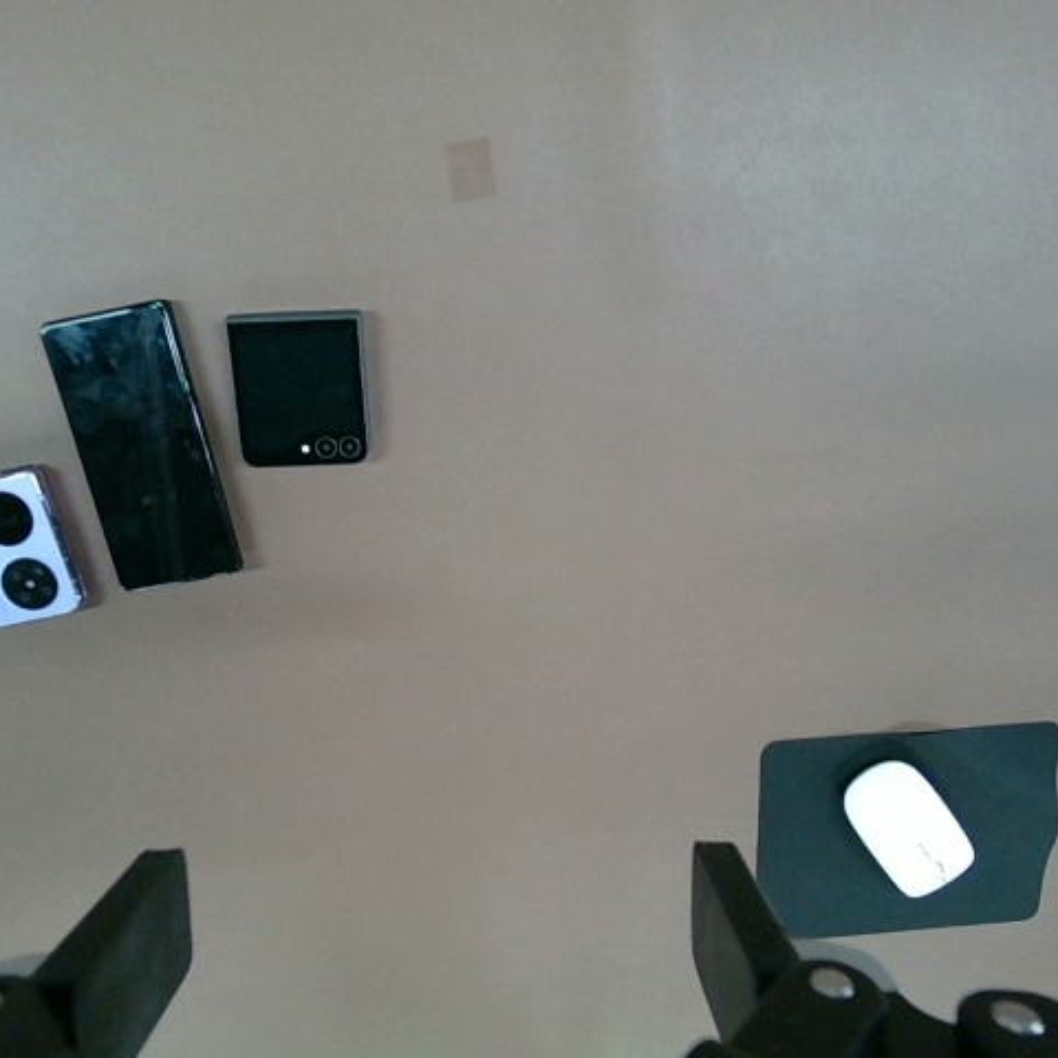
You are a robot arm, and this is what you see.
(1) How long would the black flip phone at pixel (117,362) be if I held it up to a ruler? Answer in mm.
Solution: Around 156 millimetres
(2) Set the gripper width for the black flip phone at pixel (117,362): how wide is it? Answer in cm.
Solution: Around 7.4 centimetres
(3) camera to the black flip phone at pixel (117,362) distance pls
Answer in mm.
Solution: Around 467 millimetres
